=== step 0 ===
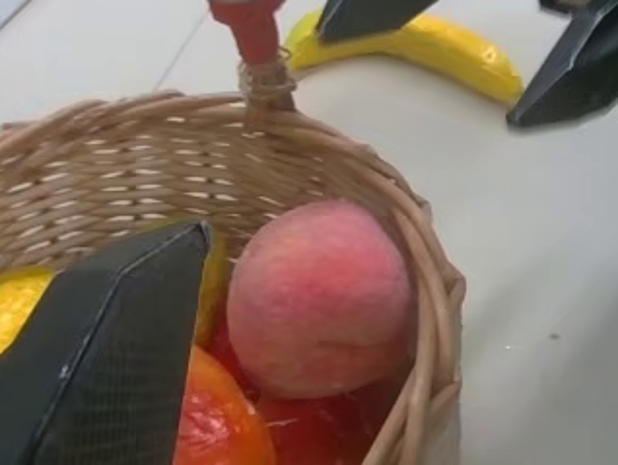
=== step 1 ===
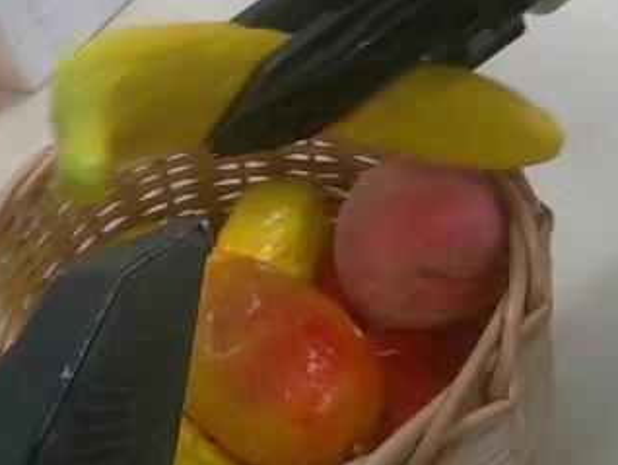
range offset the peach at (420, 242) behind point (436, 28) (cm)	4
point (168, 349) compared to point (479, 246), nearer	point (168, 349)
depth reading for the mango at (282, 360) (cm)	22
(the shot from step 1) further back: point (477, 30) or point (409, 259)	point (409, 259)
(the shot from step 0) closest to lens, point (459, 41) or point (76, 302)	point (76, 302)
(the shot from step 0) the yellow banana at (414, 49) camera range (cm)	44
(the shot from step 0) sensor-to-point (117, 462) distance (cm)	7
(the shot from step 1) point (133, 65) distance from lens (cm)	17
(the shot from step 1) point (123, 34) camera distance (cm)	18
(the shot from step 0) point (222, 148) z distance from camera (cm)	28
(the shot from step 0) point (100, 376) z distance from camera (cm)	7
